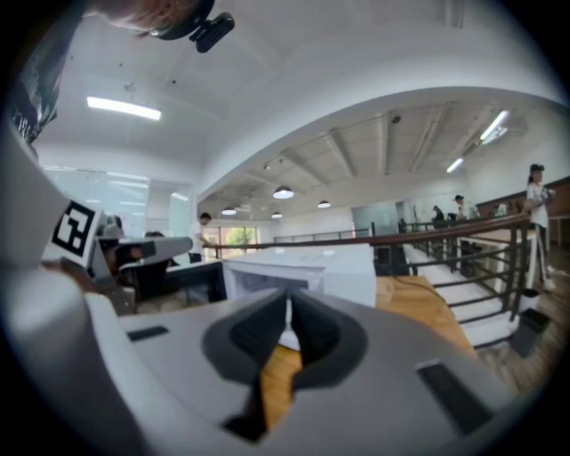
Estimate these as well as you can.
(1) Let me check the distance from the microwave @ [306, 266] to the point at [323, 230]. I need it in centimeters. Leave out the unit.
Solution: 522
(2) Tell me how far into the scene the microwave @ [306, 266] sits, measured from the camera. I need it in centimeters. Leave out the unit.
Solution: 26
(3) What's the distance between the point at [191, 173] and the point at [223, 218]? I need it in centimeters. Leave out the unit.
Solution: 283
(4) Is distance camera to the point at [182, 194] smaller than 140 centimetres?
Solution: no
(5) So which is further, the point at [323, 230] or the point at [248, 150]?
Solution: point at [323, 230]
